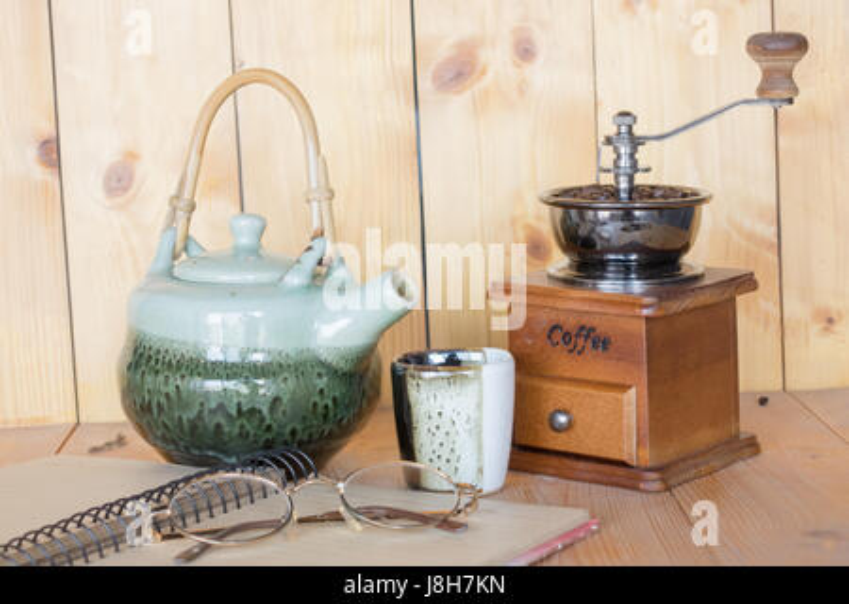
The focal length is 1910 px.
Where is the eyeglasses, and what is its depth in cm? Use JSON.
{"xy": [276, 503], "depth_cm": 80.0}
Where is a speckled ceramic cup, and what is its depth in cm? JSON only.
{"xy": [457, 412], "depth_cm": 83.8}
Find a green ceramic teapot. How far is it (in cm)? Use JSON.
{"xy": [255, 327], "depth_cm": 83.1}
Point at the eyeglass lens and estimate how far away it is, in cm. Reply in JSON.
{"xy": [229, 510], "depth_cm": 79.3}
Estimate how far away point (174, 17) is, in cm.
99.8
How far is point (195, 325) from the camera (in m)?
0.83
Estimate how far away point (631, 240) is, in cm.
86.1
